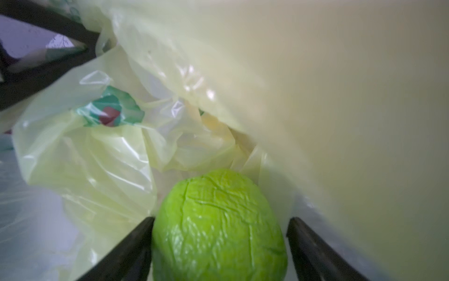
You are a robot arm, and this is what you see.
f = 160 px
### Left/right offset of the green apple at [218, 238] with respect to the end effector? Give it in millimeters.
2 millimetres to the left

